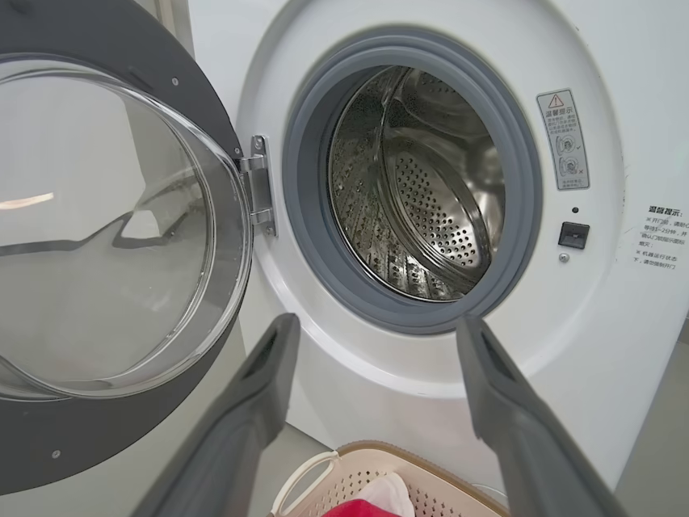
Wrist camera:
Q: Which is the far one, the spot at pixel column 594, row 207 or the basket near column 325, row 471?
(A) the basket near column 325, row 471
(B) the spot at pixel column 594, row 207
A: A
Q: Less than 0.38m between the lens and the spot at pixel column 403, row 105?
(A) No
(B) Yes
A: A
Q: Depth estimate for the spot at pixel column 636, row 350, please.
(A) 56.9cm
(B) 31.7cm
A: B
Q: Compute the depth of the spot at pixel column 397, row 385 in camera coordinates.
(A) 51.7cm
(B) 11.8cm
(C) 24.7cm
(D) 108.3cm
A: A
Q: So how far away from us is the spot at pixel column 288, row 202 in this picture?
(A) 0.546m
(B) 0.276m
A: A
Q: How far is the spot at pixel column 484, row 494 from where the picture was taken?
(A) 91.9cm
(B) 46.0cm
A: B
